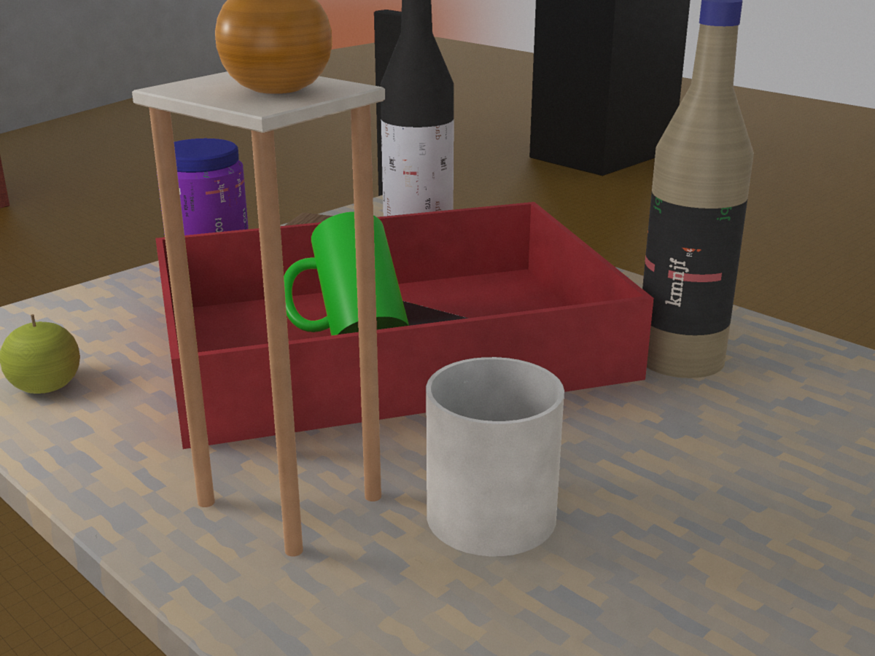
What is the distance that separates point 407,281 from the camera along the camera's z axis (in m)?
1.023

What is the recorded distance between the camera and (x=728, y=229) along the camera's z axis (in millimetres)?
791

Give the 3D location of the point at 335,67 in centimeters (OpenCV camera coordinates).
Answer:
(-60.0, -153.8, 589.6)

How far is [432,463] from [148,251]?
2.698m

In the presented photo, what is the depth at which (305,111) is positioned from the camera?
1.720ft

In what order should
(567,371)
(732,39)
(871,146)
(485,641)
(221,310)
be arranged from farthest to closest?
1. (871,146)
2. (221,310)
3. (567,371)
4. (732,39)
5. (485,641)

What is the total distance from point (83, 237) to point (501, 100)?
2516mm

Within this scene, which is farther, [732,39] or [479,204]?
[479,204]

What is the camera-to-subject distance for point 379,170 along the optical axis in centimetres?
292.0

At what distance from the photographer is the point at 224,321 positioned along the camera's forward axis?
94.0cm

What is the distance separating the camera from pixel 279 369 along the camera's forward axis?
1.877 ft

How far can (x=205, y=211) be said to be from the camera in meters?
0.995

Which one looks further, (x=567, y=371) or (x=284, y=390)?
(x=567, y=371)

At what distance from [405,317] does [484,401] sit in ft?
0.600

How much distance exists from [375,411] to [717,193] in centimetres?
32.6

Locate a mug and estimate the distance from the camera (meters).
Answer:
(343, 278), 0.838 meters

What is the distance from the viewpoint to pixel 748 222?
340.2cm

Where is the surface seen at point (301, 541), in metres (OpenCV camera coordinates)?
(-0.086, 0.134, 0.628)
